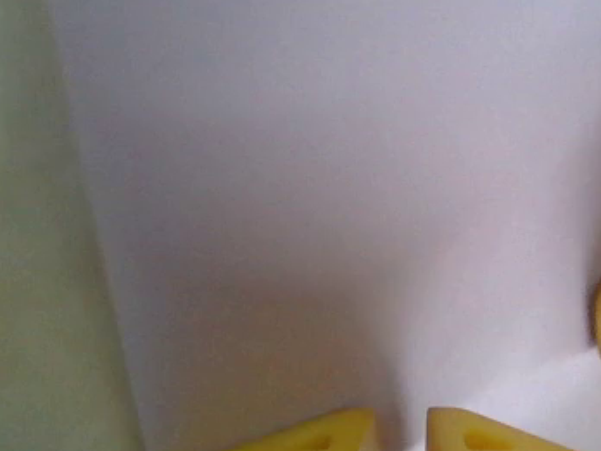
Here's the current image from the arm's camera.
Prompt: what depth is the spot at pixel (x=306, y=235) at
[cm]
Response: Estimated at 8.2 cm.

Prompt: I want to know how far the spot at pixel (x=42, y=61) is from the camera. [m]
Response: I'd estimate 0.064 m.

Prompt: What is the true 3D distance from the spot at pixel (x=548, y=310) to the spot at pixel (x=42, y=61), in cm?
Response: ~8.3 cm

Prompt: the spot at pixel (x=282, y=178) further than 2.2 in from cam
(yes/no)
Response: Yes

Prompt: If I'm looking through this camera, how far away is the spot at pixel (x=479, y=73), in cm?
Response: Roughly 8.9 cm.

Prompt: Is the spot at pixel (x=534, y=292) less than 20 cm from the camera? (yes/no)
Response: Yes

